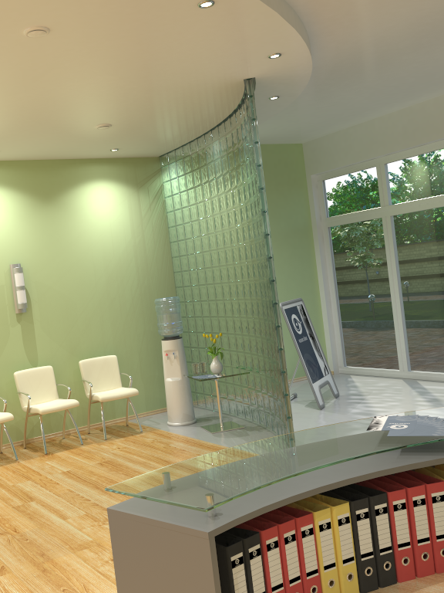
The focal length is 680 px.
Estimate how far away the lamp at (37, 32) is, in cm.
425.3
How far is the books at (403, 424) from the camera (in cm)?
235.6
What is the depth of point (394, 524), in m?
2.19
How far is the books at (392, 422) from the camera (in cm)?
236.6
